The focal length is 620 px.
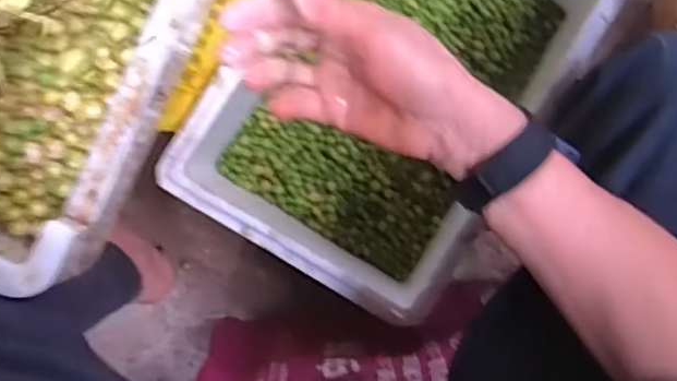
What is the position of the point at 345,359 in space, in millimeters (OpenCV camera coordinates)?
(12, 168, 645)

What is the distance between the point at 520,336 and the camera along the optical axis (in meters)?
0.408

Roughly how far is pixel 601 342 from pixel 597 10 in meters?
0.394

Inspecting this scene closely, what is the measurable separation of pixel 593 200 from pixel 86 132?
373mm

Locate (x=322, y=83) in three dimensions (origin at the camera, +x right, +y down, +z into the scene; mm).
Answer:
(-8, -65, 372)

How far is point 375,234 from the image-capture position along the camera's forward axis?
754 mm

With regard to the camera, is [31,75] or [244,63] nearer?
[244,63]

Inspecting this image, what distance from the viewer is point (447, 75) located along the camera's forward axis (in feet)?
1.059

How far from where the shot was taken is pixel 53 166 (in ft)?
1.626

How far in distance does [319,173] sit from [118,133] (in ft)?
1.044

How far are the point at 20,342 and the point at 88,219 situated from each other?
89 mm

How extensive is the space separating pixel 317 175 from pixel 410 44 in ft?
1.481

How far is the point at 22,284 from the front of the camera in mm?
471

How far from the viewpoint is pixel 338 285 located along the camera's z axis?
65.2 centimetres

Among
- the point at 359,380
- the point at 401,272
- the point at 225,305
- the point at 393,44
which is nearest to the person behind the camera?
the point at 393,44

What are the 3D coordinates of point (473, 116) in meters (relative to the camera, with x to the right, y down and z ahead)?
(0.075, -0.041, 0.331)

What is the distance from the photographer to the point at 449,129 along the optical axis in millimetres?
338

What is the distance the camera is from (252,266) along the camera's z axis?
2.777 ft

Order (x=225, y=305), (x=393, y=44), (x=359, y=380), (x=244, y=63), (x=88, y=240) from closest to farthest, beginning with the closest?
(x=393, y=44), (x=244, y=63), (x=88, y=240), (x=359, y=380), (x=225, y=305)

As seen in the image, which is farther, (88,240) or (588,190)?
(88,240)

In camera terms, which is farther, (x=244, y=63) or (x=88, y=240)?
(x=88, y=240)

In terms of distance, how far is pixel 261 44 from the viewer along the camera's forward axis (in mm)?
357

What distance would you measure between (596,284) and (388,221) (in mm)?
439
